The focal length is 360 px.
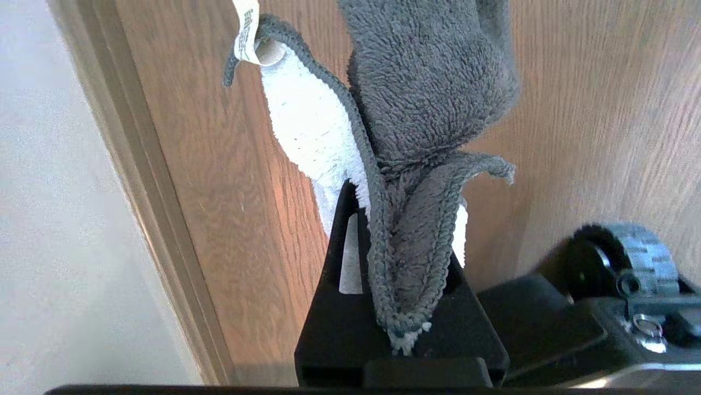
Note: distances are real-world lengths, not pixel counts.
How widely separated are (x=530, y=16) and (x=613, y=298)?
31.5 cm

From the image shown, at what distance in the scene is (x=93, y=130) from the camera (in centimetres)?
36.5

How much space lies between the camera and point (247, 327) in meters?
0.642

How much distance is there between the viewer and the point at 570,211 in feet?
1.678

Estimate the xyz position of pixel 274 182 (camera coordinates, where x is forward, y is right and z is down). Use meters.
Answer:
(0.492, -0.106, -0.031)

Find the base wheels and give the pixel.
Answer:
(630, 258)

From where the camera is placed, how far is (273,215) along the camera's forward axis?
20.47 inches

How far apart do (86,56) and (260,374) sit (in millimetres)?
612

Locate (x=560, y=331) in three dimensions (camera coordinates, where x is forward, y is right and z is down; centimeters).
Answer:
(35.6, 21.0, 12.7)

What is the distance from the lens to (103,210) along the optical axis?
0.382m

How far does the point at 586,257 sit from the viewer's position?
0.473 m

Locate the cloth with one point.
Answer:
(427, 99)

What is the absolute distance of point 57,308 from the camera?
326 mm

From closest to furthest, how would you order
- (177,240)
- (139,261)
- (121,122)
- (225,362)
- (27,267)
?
(27,267) → (121,122) → (139,261) → (177,240) → (225,362)

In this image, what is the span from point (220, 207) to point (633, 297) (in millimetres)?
510

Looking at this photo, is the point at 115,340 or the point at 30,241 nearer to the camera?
the point at 30,241

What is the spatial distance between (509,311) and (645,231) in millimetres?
197

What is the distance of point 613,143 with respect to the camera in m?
0.459

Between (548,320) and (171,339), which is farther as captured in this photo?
(171,339)
